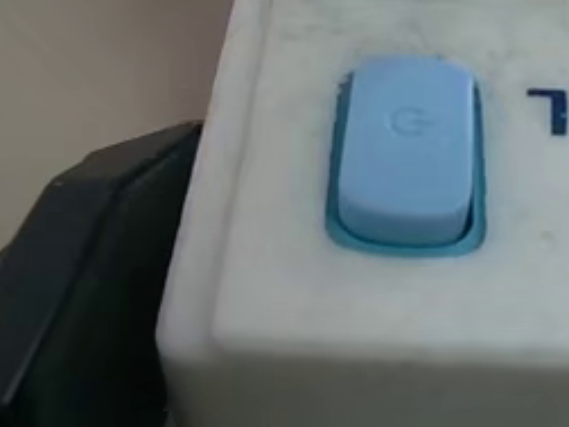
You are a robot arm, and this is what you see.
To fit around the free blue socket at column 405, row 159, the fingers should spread 0.011 m.
